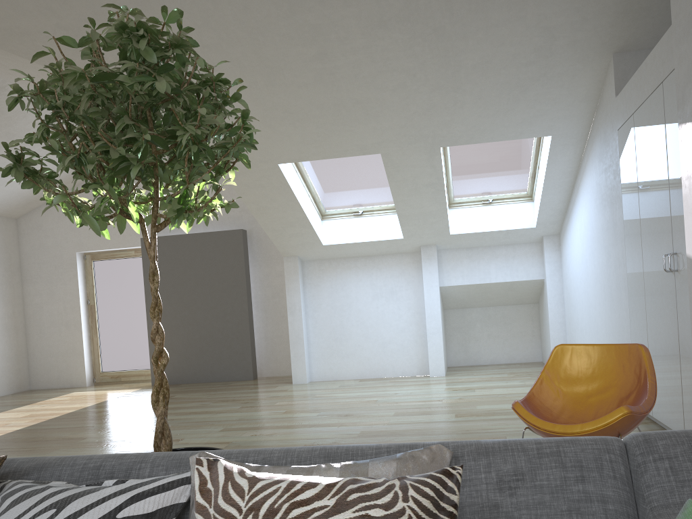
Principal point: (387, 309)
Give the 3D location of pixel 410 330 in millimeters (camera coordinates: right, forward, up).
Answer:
(308, 8028, -288)

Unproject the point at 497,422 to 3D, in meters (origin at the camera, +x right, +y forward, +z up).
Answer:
(0.89, 4.83, -0.91)

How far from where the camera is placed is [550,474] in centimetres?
137

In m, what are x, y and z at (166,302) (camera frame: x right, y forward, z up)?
(-3.33, 9.03, 0.10)

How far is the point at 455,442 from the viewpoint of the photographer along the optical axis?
1.46 metres

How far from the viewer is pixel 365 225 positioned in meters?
7.67

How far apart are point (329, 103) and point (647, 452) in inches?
177

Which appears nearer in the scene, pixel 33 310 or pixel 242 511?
pixel 242 511

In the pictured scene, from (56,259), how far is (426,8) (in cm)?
782

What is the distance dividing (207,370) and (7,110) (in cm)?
418

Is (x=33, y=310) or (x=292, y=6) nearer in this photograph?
(x=292, y=6)

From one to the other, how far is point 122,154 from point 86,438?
4410mm

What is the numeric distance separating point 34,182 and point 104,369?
28.8ft

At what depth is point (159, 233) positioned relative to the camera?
9.35m

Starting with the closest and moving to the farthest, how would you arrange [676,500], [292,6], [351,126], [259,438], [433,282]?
1. [676,500]
2. [292,6]
3. [259,438]
4. [351,126]
5. [433,282]

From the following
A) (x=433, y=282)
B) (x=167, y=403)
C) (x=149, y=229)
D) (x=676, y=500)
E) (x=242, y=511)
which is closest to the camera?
(x=242, y=511)

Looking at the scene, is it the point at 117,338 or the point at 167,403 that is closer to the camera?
the point at 167,403

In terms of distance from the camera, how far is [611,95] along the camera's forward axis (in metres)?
4.84

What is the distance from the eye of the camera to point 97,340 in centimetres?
974

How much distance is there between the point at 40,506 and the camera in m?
1.34

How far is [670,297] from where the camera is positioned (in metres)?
3.75

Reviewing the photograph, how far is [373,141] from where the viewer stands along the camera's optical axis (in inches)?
225

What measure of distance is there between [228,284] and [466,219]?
370cm
